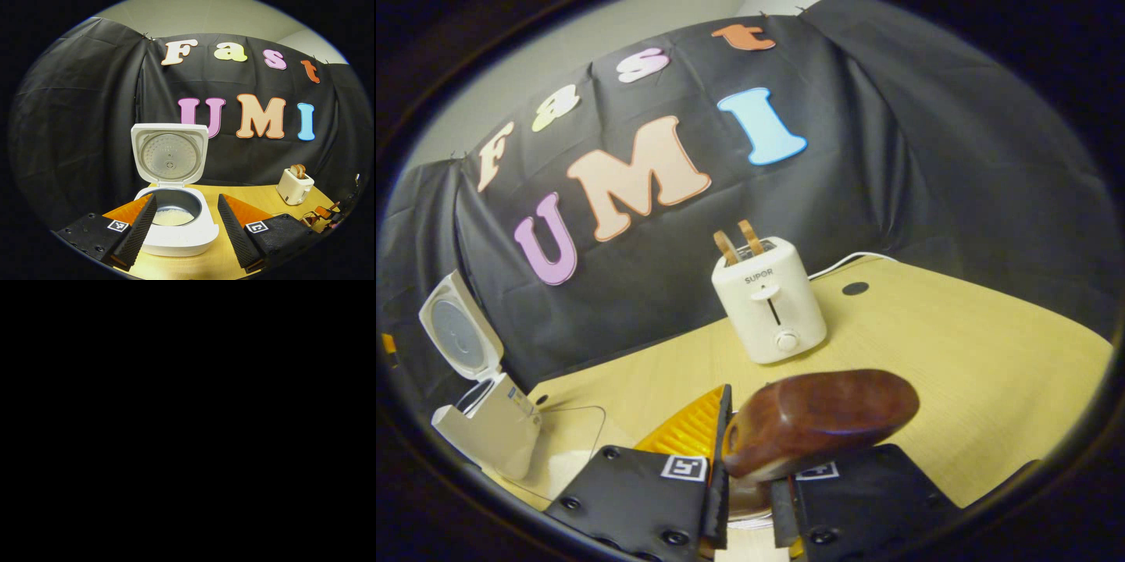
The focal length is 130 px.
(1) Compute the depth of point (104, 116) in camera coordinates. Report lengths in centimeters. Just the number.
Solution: 56.8
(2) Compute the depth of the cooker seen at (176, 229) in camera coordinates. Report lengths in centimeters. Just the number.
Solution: 19.6
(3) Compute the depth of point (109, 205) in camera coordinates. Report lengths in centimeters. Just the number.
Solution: 57.6
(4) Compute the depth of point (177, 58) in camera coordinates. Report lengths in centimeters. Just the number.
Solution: 72.9
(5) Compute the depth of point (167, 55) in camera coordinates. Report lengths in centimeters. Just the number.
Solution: 74.5
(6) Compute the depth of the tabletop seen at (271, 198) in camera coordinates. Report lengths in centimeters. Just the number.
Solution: 48.9
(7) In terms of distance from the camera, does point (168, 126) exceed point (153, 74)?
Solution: no
